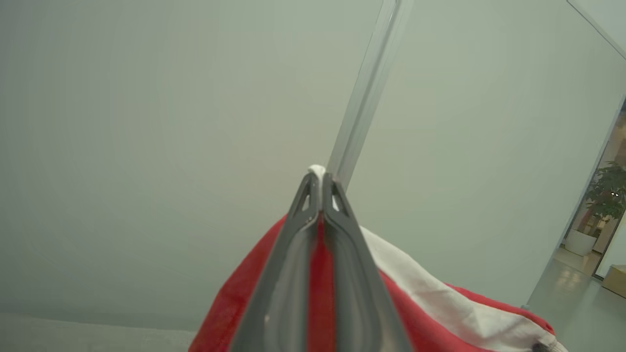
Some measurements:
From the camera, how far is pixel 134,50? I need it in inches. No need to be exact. approx. 16 in
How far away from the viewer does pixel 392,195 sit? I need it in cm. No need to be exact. approx. 63 cm
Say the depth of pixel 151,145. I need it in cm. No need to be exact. approx. 44 cm
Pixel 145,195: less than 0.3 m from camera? no
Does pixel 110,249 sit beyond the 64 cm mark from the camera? no
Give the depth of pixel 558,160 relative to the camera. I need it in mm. approx. 780 mm
